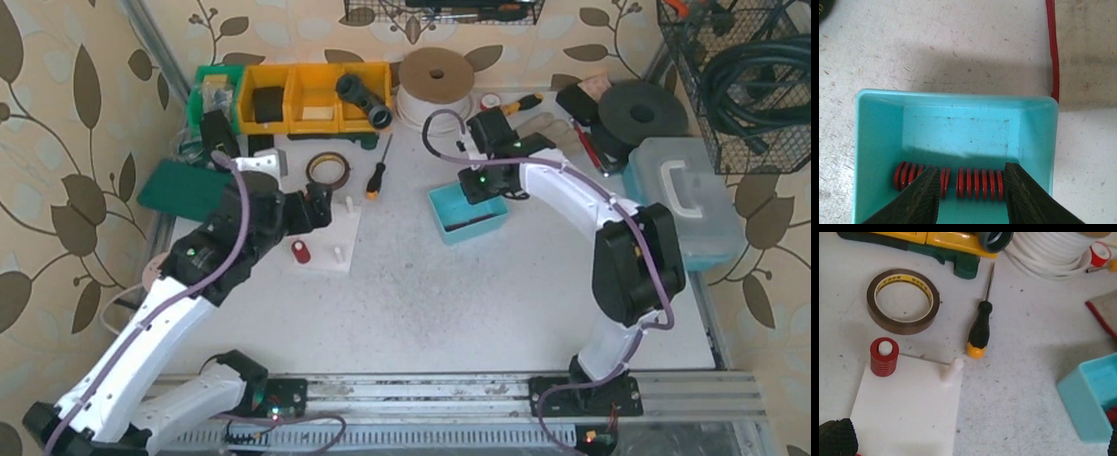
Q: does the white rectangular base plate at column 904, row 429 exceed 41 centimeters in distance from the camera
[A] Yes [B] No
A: B
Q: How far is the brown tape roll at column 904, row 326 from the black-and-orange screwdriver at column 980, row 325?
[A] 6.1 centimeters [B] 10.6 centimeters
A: B
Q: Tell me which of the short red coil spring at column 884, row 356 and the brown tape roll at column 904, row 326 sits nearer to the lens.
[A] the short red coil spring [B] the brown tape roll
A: A
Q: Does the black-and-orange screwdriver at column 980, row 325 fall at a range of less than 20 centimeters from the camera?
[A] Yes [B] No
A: B
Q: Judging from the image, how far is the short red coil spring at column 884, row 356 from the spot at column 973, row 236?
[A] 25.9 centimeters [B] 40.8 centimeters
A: A
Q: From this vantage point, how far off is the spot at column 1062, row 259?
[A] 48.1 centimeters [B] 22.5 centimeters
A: A
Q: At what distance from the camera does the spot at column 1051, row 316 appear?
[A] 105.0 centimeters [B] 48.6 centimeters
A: B
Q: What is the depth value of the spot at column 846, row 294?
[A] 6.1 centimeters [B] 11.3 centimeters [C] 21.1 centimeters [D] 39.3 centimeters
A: D
